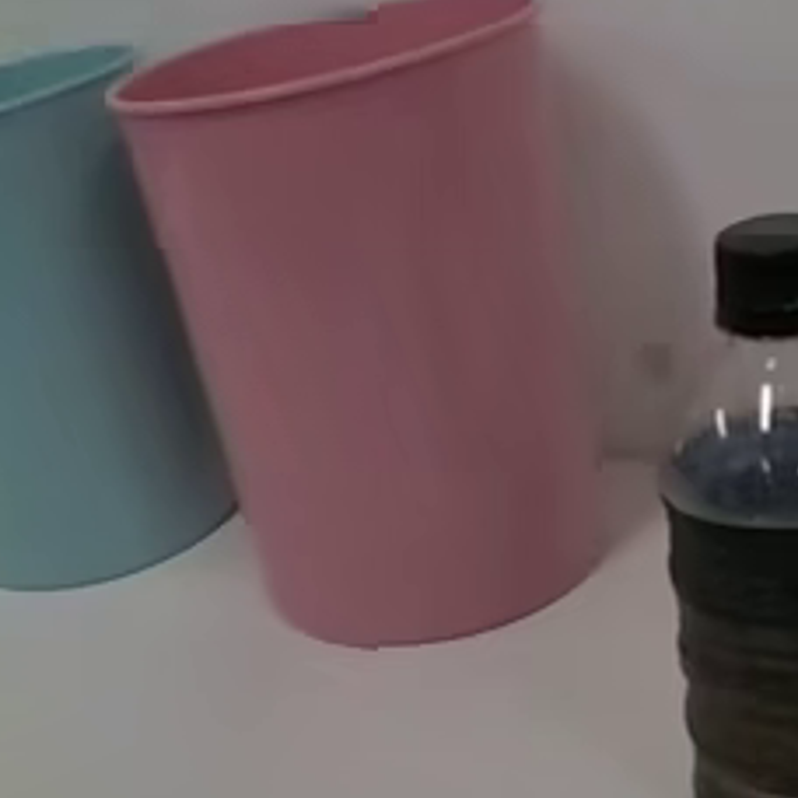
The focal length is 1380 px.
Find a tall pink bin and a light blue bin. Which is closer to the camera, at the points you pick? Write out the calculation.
Tall pink bin: pixel (372, 274), depth ≈ 47.2 cm
Light blue bin: pixel (8, 267), depth ≈ 57.8 cm
Compare the depths: 47.2 < 57.8
Answer: tall pink bin
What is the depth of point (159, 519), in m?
0.64
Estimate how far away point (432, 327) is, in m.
0.48
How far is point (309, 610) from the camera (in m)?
0.56
